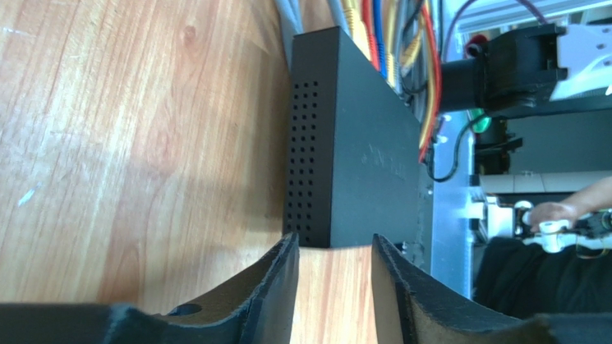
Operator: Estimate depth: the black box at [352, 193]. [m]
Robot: 0.169 m
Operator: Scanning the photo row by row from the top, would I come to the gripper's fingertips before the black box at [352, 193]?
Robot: no
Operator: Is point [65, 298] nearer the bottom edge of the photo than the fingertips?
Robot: yes
